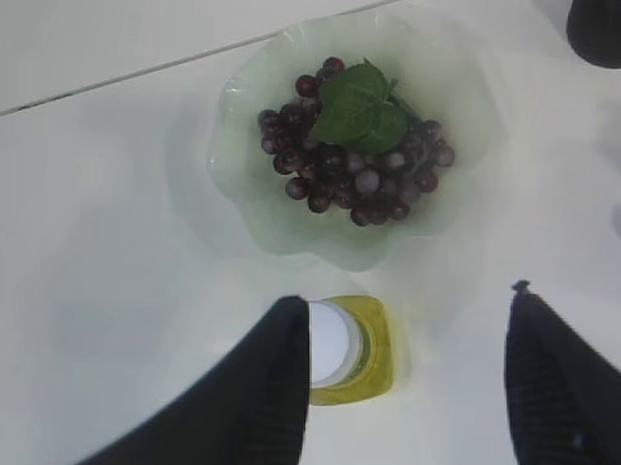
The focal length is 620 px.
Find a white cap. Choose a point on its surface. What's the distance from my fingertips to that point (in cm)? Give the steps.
Where the fingertips would meet: at (406, 340), depth ≈ 12.0 cm
White cap: at (335, 329), depth ≈ 29.8 cm
Forward = object depth - fingertip depth = 29.8 - 12.0 = 17.8 cm
Right of the fingertips ≈ -3.1 cm
Down from the fingertips ≈ 4.2 cm
Total distance = sqrt(forward^2 + right^2 + down^2) = sqrt(17.8^2 + (-3.1)^2 + 4.2^2) = 18.5 cm
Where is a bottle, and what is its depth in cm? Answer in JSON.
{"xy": [353, 351], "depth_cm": 30.2}
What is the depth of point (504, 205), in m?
0.517
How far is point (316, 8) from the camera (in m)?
0.601
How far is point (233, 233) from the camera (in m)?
0.534
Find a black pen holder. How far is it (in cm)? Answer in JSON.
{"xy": [616, 28], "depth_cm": 49.1}
